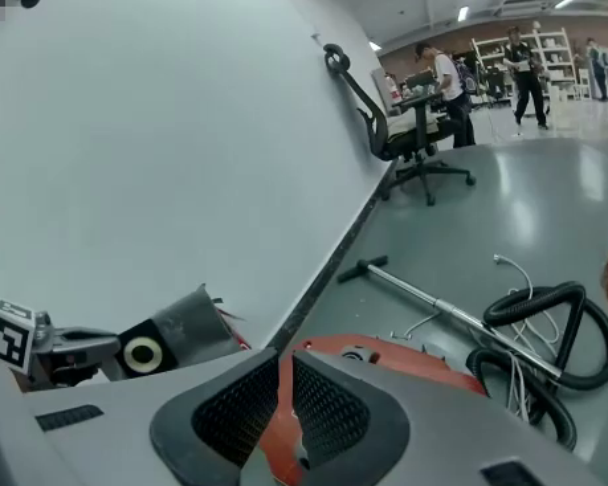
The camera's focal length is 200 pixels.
**Question:** Give the depth of the spot at pixel 228,295 relative to the camera.
**Answer:** 600 millimeters.

**Question:** What's the depth to the bag at 171,331?
**Answer:** 254 millimeters.

**Question:** Compute the depth difference, the spot at pixel 383,201 minus the spot at pixel 386,356.
**Answer:** 1260 millimeters.

**Question:** how far the spot at pixel 113,288 from the bag at 171,331
**Answer:** 281 millimeters.

**Question:** Camera-to-spot at pixel 343,274 range?
**Answer:** 955 millimeters.

**Question:** Find the depth of the spot at pixel 449,156.
**Answer:** 1643 millimeters.

**Question:** how far away is the spot at pixel 113,288 from the camera in this shot
**Answer:** 358 millimeters.

**Question:** The spot at pixel 228,295 from the spot at pixel 300,174, distance?
**Answer:** 595 millimeters.

